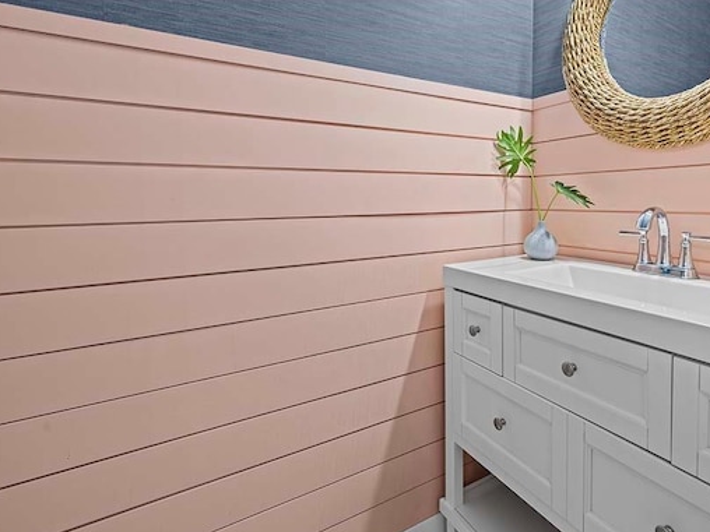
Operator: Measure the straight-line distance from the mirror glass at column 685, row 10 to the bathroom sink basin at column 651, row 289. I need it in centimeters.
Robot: About 54.1cm
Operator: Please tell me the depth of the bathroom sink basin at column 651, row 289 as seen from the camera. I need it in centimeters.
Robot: About 98.4cm
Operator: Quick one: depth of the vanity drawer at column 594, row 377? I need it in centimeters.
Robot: About 81.3cm
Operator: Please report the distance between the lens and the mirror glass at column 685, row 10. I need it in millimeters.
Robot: About 1028mm
